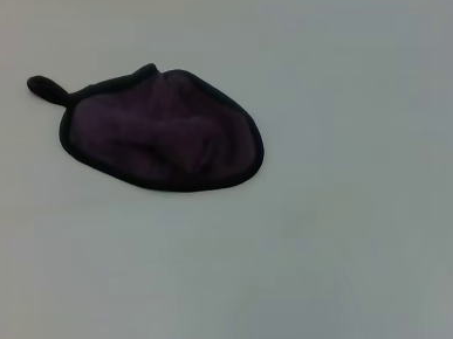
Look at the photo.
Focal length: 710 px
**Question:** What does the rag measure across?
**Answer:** 6.2 inches

